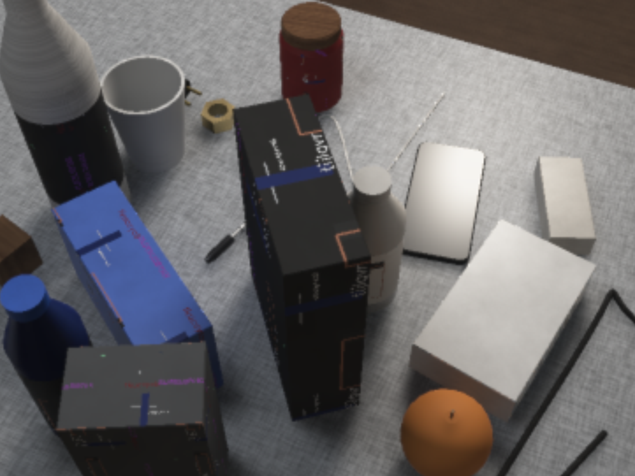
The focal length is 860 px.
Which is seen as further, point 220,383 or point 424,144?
point 424,144

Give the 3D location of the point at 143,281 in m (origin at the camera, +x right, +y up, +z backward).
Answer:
(-0.137, -0.035, -0.677)

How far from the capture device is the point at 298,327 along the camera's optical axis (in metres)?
0.594

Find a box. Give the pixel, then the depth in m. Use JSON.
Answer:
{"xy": [502, 318], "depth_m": 0.726}

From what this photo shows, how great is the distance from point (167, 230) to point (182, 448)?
1.047ft

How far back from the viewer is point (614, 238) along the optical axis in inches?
32.48

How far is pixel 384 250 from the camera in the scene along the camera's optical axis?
0.701 m

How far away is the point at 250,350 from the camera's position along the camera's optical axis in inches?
29.61

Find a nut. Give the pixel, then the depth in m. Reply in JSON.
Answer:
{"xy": [217, 122], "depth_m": 0.897}

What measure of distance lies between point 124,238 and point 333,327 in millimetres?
205

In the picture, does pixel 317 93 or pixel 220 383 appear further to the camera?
pixel 317 93

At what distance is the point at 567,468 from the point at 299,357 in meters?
0.238

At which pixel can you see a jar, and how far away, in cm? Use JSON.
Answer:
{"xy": [312, 53], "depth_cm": 85.7}

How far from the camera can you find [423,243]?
81.2cm

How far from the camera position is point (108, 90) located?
830 mm

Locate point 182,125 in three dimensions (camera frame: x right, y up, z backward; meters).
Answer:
(-0.134, 0.111, -0.848)

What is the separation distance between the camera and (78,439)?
53.4cm

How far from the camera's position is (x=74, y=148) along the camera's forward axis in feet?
2.419

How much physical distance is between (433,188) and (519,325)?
18.7 cm
